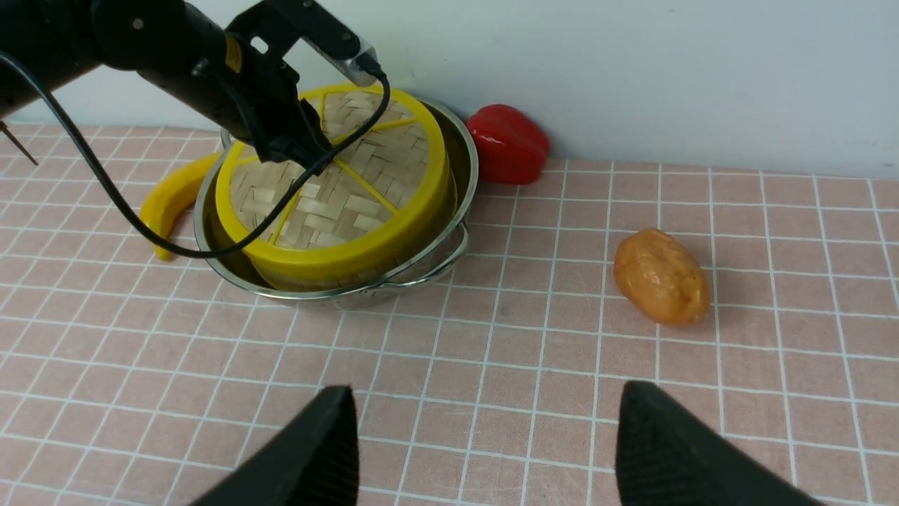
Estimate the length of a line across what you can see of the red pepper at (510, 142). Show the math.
True span ≈ 8.5 cm
Edges: (501, 104), (520, 184)
Span in pixels = √((520 − 501)² + (184 − 104)²) = 82 px
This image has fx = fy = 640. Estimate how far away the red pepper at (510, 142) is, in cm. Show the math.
Distance = focal length × true span / span in pixels = 640 × 8.5 / 82 = 66.3 cm
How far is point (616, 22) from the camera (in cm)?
56.4
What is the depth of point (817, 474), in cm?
46.4
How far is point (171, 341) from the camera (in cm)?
63.2
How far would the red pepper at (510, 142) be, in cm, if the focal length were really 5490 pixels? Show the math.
Distance = focal length × true span / span in pixels = 5490 × 8.5 / 82 = 569.1 cm
